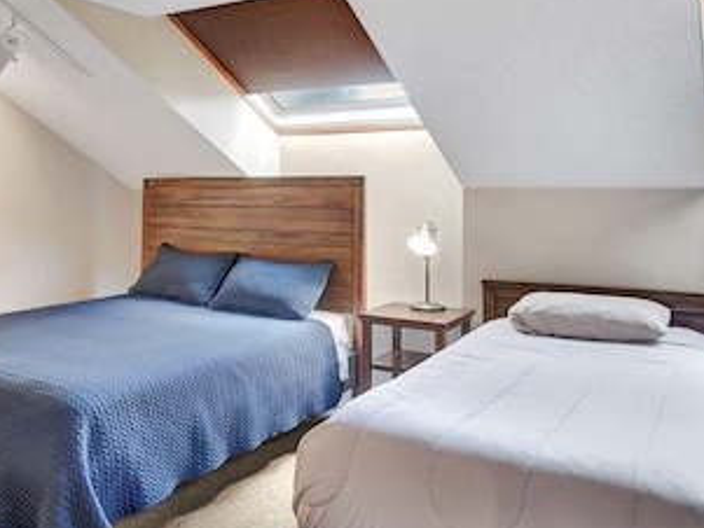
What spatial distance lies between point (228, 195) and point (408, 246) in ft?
4.00

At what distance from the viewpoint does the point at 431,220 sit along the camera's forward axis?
3986mm

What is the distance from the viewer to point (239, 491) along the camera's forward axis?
293 cm

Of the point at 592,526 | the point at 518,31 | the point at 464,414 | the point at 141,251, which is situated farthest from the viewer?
the point at 141,251

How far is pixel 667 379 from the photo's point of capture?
7.92ft

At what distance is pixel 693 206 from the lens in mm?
3430

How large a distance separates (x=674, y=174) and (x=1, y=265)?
3.58m

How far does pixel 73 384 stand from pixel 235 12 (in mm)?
2062

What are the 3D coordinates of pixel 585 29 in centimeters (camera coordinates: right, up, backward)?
(81, 85, -265)

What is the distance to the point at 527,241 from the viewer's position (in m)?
3.72

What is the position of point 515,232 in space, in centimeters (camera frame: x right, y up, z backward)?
(79, 17, -374)

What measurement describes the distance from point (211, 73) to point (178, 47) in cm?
28

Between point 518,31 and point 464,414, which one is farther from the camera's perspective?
point 518,31

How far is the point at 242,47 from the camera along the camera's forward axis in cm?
372

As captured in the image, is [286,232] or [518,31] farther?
[286,232]

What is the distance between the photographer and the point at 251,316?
371 centimetres

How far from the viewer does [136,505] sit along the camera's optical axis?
7.53 feet

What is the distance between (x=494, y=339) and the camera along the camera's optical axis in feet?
9.77

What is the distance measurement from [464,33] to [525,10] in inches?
9.6

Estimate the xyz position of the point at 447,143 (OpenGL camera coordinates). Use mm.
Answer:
(437, 584, -3476)

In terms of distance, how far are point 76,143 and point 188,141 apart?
97 centimetres

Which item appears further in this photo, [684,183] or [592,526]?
[684,183]

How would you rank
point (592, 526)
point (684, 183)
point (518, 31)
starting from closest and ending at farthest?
point (592, 526) < point (518, 31) < point (684, 183)
